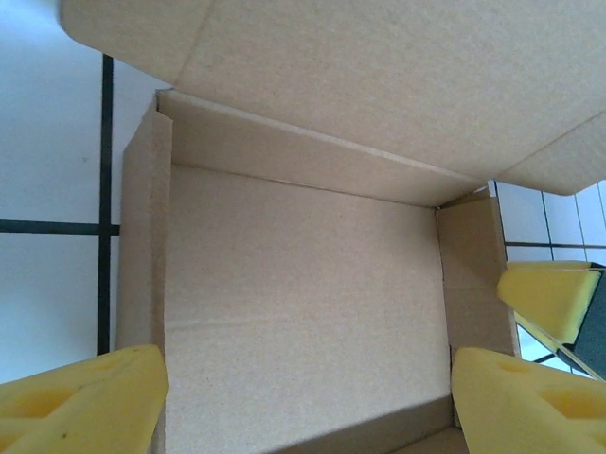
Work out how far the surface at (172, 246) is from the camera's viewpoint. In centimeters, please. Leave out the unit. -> 14.5
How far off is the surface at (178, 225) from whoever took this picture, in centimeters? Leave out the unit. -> 14.8
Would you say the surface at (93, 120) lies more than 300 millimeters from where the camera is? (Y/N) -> N
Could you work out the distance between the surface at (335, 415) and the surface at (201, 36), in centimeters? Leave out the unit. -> 16.7
